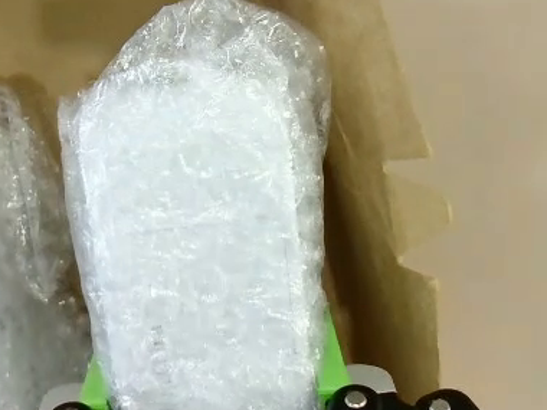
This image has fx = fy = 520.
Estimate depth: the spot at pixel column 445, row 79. 202 millimetres
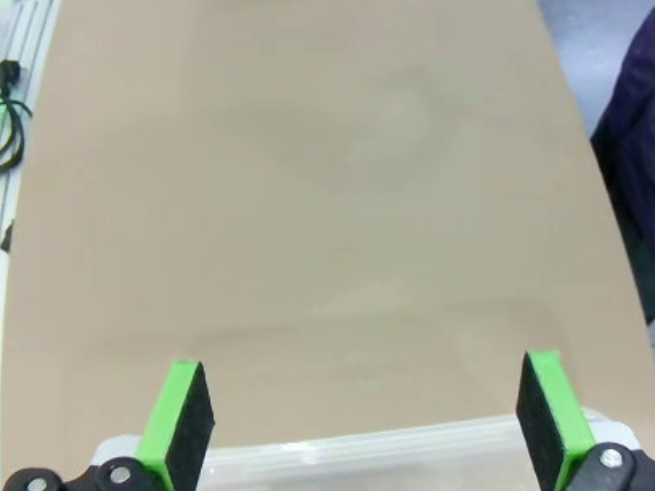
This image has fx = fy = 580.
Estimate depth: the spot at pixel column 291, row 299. 504 millimetres
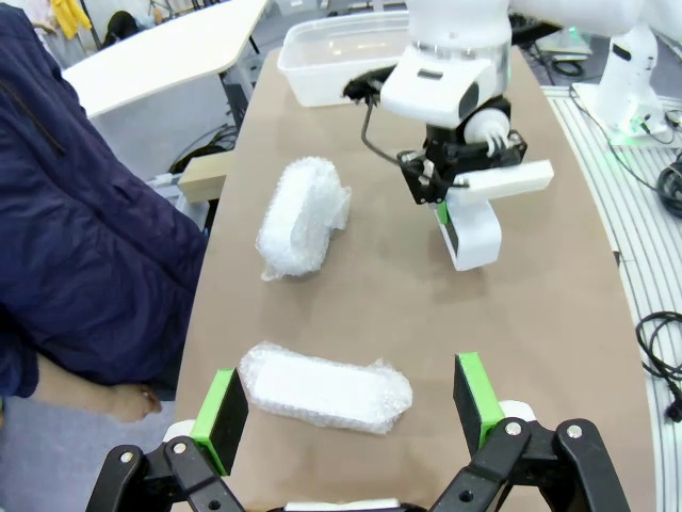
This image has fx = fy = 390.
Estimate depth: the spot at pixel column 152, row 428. 1404 millimetres
